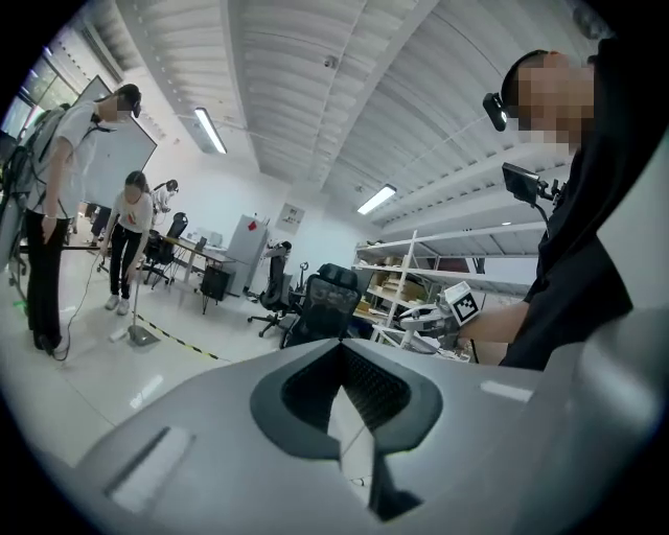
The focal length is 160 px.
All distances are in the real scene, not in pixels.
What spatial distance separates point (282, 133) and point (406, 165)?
2.094 meters

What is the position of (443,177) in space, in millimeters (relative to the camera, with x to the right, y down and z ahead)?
(1613, -1316, 1947)

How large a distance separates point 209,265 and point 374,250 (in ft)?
10.000

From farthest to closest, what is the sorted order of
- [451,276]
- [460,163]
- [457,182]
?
[457,182] → [460,163] → [451,276]

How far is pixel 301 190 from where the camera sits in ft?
11.150

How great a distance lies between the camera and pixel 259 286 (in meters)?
3.176

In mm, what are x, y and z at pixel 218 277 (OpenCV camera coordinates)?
(-1884, 220, 2168)

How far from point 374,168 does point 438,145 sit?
3.713 feet

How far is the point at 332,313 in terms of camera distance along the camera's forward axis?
136.6cm

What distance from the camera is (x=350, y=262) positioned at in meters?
3.828

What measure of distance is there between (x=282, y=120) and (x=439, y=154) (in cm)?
231.6

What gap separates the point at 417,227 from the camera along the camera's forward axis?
10.102 feet

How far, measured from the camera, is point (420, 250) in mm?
2341

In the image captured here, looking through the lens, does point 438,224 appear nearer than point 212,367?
No

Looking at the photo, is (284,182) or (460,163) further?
(284,182)

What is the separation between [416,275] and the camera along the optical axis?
2.137 m

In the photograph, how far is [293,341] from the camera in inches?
45.72

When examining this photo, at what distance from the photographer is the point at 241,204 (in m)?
3.120

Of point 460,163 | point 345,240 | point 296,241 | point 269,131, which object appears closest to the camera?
point 460,163

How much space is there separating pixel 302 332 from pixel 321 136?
2.682 meters

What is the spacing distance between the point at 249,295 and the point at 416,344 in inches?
125.01

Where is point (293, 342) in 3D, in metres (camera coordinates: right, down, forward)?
(-0.347, 0.622, 1.146)

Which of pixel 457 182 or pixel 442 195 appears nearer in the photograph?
pixel 457 182
